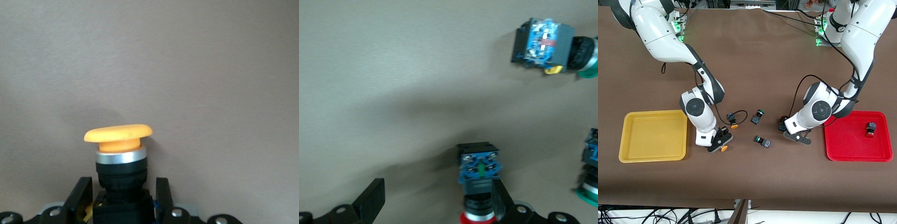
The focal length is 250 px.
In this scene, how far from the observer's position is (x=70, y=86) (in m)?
0.18

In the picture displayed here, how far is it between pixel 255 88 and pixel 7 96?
0.18 metres

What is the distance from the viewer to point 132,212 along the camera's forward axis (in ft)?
0.45

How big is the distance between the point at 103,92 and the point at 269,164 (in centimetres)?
13.0

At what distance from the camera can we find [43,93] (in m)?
0.18

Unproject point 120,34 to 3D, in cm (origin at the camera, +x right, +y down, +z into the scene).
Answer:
(-2.2, -5.8, 18.4)

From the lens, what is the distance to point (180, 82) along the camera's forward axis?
0.18 metres

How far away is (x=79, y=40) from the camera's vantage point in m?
0.18

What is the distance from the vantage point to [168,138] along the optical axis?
18.2cm

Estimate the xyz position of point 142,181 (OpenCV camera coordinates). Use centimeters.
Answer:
(-0.4, 3.9, 14.5)

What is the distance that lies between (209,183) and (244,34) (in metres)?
0.11

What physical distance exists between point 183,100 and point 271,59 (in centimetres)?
7.4

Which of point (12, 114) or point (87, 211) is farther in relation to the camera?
point (12, 114)

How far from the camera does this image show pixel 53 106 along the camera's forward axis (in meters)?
0.18

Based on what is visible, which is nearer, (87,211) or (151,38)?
(87,211)

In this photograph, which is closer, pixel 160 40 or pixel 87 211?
pixel 87 211

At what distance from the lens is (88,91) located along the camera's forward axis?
7.07 inches

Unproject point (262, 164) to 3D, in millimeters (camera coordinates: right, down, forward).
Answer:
(81, 38, 186)

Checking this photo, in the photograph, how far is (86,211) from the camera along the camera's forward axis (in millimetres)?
147

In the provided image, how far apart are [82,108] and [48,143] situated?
0.03 meters

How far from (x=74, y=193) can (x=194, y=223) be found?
2.55 inches
